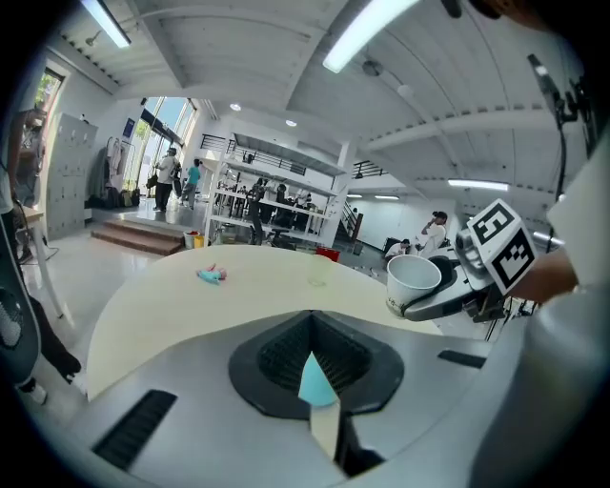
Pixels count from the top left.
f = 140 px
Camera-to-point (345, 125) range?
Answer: About 2.31 m
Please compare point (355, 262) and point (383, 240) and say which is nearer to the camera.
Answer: Point (355, 262)
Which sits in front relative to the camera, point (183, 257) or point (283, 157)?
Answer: Point (183, 257)
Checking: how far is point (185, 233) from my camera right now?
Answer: About 1.89 m
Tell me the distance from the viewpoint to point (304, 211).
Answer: About 2.19 m
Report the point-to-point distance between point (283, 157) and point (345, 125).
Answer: About 1.42 m
